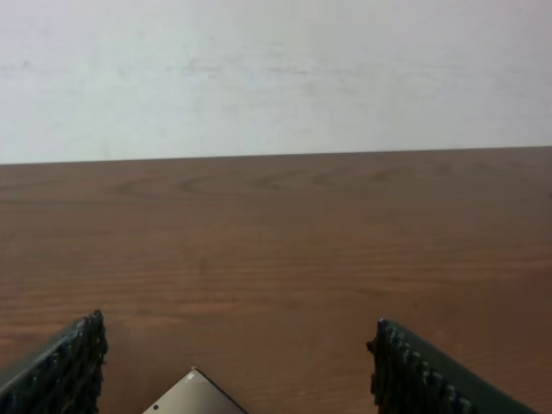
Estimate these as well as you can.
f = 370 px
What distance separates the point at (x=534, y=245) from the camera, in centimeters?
48.4 centimeters.
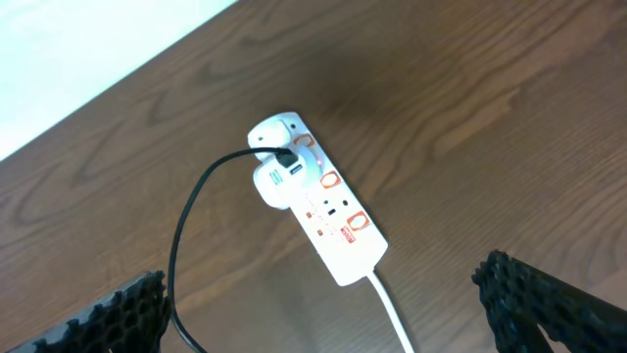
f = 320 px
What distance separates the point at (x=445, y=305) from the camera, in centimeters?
32.0 centimeters.
